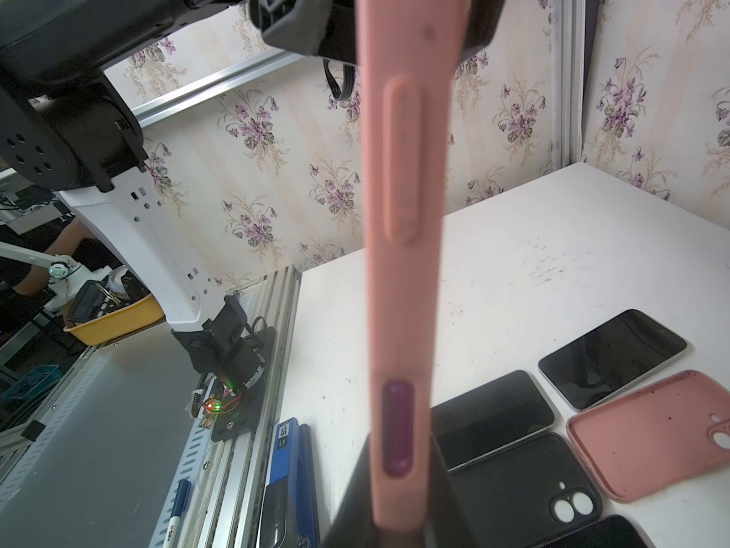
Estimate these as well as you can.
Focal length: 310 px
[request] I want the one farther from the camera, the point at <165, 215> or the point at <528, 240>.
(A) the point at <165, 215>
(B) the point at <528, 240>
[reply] B
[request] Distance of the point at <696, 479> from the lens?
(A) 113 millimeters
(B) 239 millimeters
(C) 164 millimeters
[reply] B
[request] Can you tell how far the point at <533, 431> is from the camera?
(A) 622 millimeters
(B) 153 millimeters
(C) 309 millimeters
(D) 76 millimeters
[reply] C
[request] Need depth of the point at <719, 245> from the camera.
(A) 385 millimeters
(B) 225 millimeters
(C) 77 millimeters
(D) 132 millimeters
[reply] A
